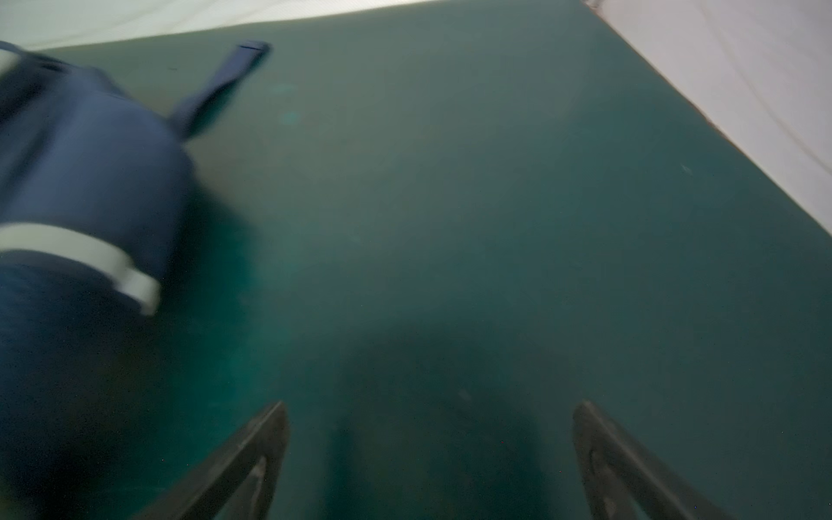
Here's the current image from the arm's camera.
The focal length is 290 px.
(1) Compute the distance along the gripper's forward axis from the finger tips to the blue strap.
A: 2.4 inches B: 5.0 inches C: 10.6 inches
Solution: C
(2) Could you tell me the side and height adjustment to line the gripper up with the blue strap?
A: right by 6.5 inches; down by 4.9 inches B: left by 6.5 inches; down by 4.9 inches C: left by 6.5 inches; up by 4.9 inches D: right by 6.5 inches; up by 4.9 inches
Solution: C
